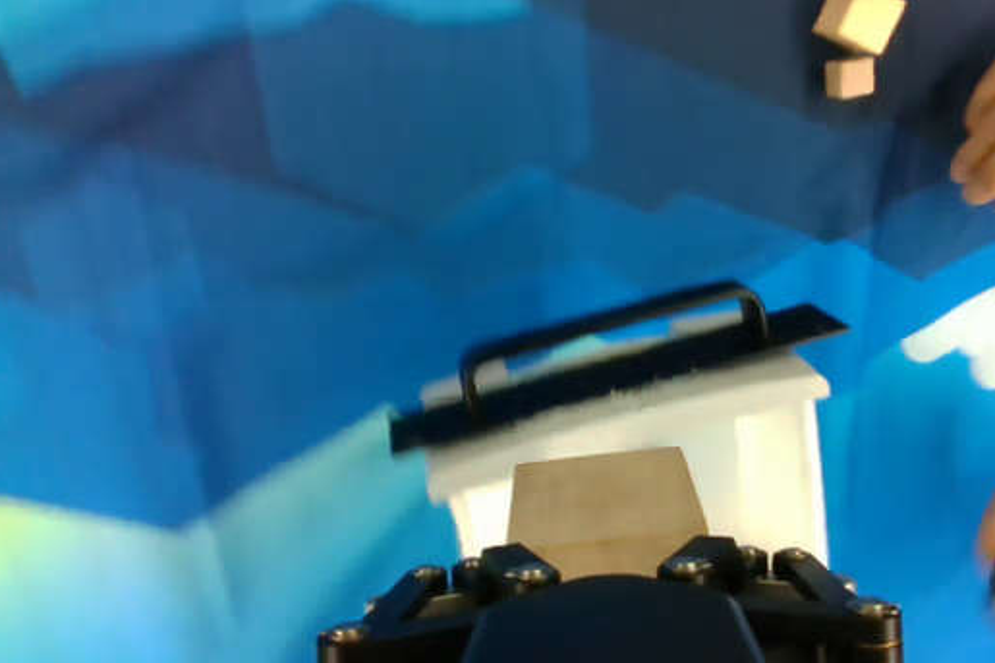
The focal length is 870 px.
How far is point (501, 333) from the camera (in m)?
0.521
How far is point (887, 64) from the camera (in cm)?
51.9
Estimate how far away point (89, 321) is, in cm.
46.3
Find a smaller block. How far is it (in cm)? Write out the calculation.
Pixel: (862, 12)
Opposite edges: (827, 0), (894, 30)
Apparent size = sqrt((894 - 827)^2 + (30 - 0)^2) = 73 px
Physical size: about 4.1 cm
Depth = focal length * physical size / apparent size = 870 * 4.1 / 73 = 48.9 cm
